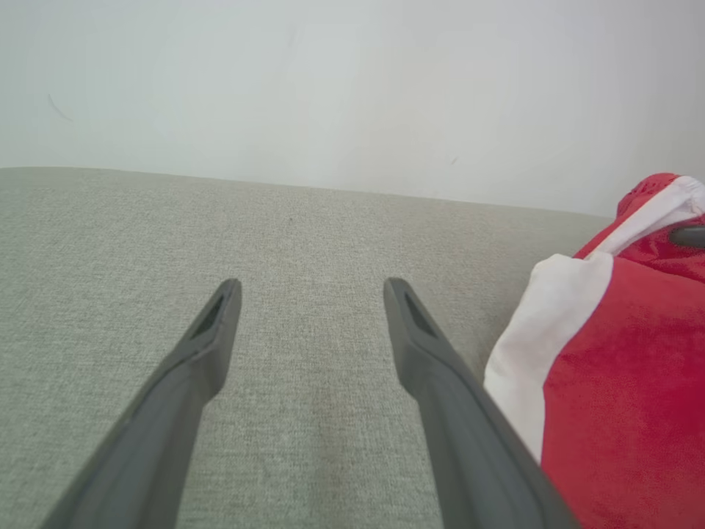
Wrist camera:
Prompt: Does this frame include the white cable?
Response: no

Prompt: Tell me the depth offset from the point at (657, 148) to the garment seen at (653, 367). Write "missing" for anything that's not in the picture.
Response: -401 mm

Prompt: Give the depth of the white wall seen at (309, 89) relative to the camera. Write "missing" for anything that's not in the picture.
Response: 451 mm

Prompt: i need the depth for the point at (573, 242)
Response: 335 mm

